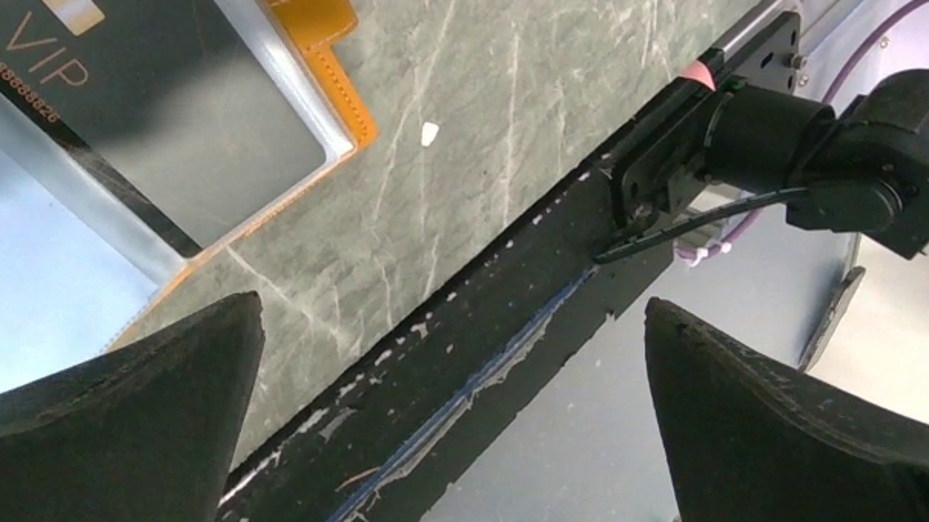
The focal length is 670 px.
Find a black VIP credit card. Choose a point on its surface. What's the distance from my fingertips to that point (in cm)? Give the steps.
Where the fingertips would meet: pixel (450, 309), depth ≈ 14.9 cm
Black VIP credit card: pixel (102, 42), depth ≈ 16.2 cm
Ahead = object depth - fingertip depth = 16.2 - 14.9 = 1.3 cm
Right of the fingertips ≈ -8.6 cm
Down from the fingertips ≈ -6.4 cm
Distance = √(ahead² + right² + down²) = √(1.3² + (-8.6)² + (-6.4)²) = 10.8 cm
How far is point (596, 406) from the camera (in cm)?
46.6
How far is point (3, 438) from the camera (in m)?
0.071
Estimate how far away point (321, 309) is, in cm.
26.5
